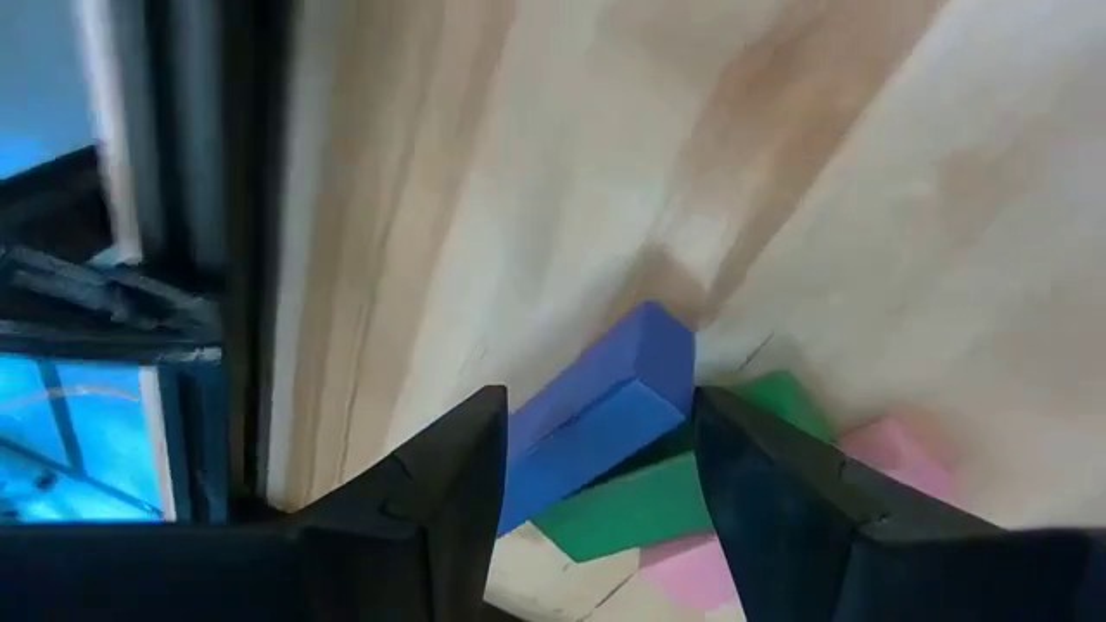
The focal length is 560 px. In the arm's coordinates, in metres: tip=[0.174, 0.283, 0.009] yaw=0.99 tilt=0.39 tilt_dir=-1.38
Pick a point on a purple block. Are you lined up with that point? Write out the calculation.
Purple block: pixel (595, 424)
Going straight down, the gripper lands at: (608, 414)
Gap right in the image ~ -0.002 m
Gap up in the image ~ 0.003 m
Image right, in the arm's axes = (cos(yaw), sin(yaw)) = (cos(0.99), sin(0.99)) = (0.549, 0.836)
Image up, in the arm's axes = (-sin(yaw), cos(yaw)) = (-0.836, 0.549)
Move = gap right * image right + gap up * image up = -0.002 * (0.549, 0.836) + 0.003 * (-0.836, 0.549) = (-0.004, 0.000) m
New position = tip + move = (0.174, 0.283) + (-0.004, 0.000) = (0.170, 0.283) m
Length of the move = sqrt((-0.004)**2 + 0.000**2) = 0.004 m
Lined up (within 0.02 m)? 0.004 < 0.02, so yes
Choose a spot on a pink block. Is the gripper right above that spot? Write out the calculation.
Pink block: pixel (899, 458)
Going straight down, the gripper lands at: (608, 414)
Gap right in the image ~ 0.059 m
Gap up in the image ~ -0.013 m
Image right, in the arm's axes = (cos(yaw), sin(yaw)) = (cos(0.99), sin(0.99)) = (0.549, 0.836)
Image up, in the arm's axes = (-sin(yaw), cos(yaw)) = (-0.836, 0.549)
Move = gap right * image right + gap up * image up = 0.059 * (0.549, 0.836) + (-0.013) * (-0.836, 0.549) = (0.043, 0.042) m
New position = tip + move = (0.174, 0.283) + (0.043, 0.042) = (0.217, 0.325) m
Length of the move = sqrt(0.043**2 + 0.042**2) = 0.060 m
Lined up (within 0.02 m)? 0.060 >= 0.02, so no
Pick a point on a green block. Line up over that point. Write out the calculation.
Green block: pixel (640, 507)
Going straight down, the gripper lands at: (608, 414)
Gap right in the image ~ 0.008 m
Gap up in the image ~ -0.027 m
Image right, in the arm's axes = (cos(yaw), sin(yaw)) = (cos(0.99), sin(0.99)) = (0.549, 0.836)
Image up, in the arm's axes = (-sin(yaw), cos(yaw)) = (-0.836, 0.549)
Move = gap right * image right + gap up * image up = 0.008 * (0.549, 0.836) + (-0.027) * (-0.836, 0.549) = (0.027, -0.008) m
New position = tip + move = (0.174, 0.283) + (0.027, -0.008) = (0.201, 0.275) m
Length of the move = sqrt(0.027**2 + (-0.008)**2) = 0.028 m
Lined up before moving (within 0.02 m)? 0.028 >= 0.02, so no
